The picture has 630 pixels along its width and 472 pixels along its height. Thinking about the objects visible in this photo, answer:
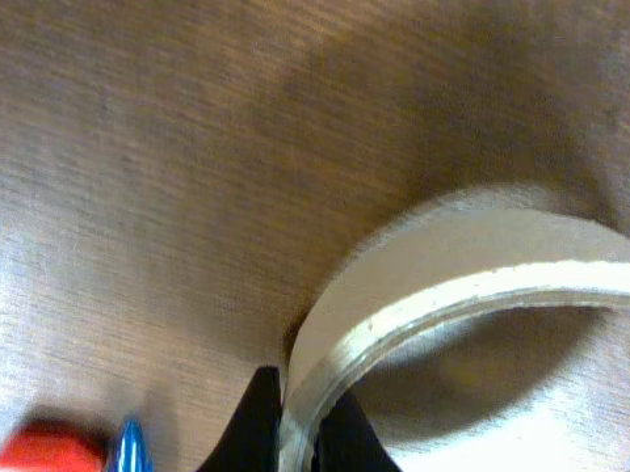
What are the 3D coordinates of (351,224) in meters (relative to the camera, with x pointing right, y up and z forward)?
(0.007, 0.002, 0.089)

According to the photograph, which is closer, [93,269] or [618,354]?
[93,269]

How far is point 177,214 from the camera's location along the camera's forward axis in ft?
0.28

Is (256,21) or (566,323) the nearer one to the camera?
(256,21)

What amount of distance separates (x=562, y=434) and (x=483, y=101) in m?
0.10

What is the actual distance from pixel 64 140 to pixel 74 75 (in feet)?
0.04

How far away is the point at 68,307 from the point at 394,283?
2.79 inches

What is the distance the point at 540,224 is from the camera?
3.17 inches

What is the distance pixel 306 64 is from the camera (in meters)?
0.07

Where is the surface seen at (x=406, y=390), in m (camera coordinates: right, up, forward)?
(0.023, -0.040, 0.110)

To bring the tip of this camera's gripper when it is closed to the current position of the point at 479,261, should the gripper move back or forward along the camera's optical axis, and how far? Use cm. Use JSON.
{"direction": "back", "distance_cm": 2.5}

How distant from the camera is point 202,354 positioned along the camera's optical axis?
101 mm

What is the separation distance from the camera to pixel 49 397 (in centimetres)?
10.3

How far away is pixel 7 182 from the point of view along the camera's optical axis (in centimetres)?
8.0

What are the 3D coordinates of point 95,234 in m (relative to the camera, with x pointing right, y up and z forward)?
(-0.045, 0.000, 0.086)

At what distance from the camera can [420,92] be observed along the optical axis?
0.08 m

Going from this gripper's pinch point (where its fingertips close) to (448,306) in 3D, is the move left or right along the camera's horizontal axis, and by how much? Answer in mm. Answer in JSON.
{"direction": "right", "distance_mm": 25}

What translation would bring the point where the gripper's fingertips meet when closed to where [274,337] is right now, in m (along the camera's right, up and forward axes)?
(-0.006, 0.010, 0.005)

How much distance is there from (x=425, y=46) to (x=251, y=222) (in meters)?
0.05

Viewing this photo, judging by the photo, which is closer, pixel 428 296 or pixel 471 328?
pixel 428 296

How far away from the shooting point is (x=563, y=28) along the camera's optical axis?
0.249 feet

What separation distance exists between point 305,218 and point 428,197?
0.084ft

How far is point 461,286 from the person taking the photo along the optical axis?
6.8cm

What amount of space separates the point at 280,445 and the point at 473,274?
0.05 metres

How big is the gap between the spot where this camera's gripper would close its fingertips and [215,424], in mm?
32
